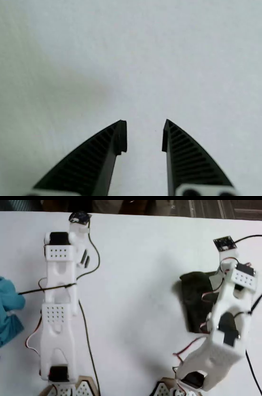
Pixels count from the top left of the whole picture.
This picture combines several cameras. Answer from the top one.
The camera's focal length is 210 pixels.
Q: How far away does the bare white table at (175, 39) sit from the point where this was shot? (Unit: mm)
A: 168
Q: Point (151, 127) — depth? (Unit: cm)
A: 18.2
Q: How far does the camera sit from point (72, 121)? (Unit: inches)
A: 7.4
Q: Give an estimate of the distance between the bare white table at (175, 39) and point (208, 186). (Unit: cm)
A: 12.0
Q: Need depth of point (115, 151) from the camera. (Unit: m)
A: 0.120
